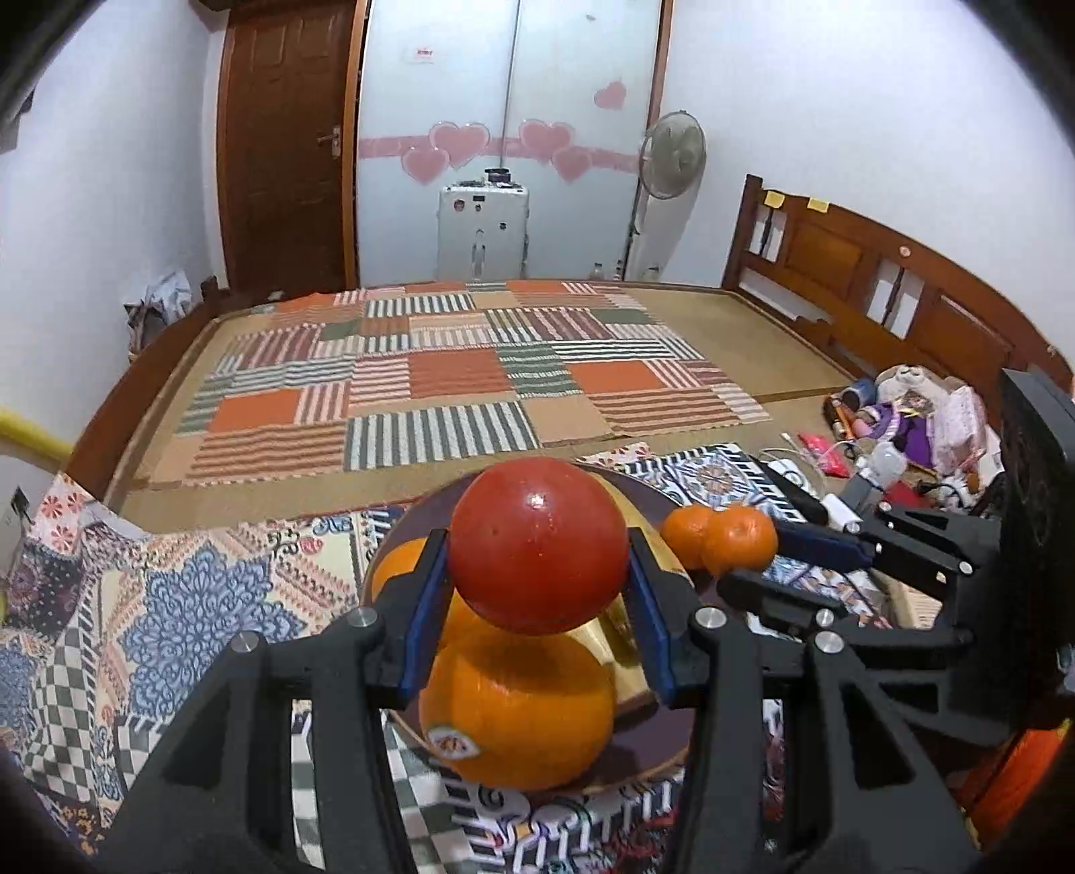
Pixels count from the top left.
If the tomato seen at x=538, y=546 marks the destination, how far should the big orange seen at x=518, y=713 travel left/right, up/down and forward/back as the camera sees it?
A. 0.006 metres to the right, 0.054 metres down, 0.009 metres back
B. 0.006 metres to the right, 0.054 metres up, 0.009 metres back
B
The tomato seen at x=538, y=546 narrower than 0.022 metres?
A. No
B. Yes
A
